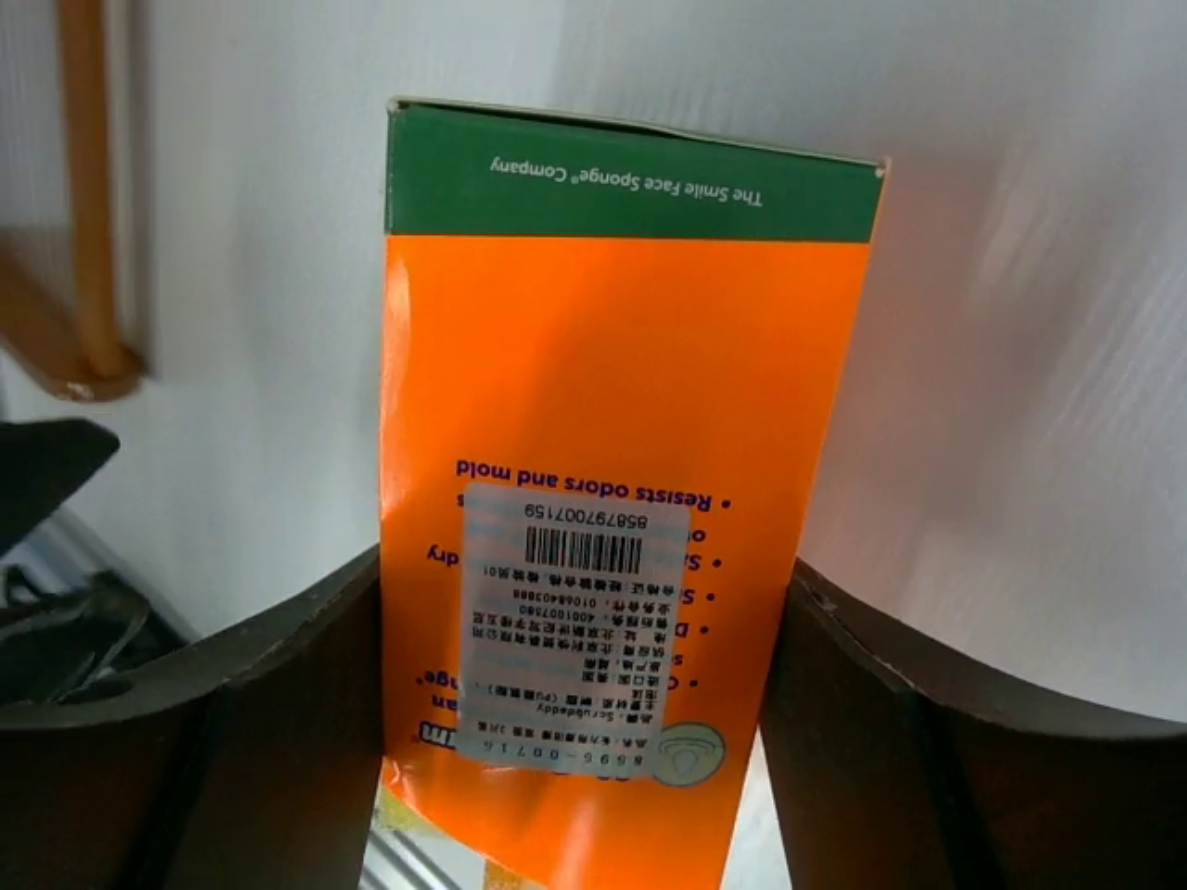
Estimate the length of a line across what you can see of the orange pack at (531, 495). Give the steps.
Real size ≈ 6.5 cm
Endpoints: (381, 472), (797, 538)
Size in the image = √((797 - 381)² + (538 - 472)²) = 421 px
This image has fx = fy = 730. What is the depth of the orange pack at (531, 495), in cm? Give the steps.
Depth = focal length × real size / size in the image = 730 × 6.5 / 421 = 11.3 cm
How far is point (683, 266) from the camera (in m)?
0.10
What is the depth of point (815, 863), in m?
0.10
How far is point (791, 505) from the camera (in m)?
0.11
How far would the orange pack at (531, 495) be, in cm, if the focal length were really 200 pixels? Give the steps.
Depth = focal length × real size / size in the image = 200 × 6.5 / 421 = 3.1 cm
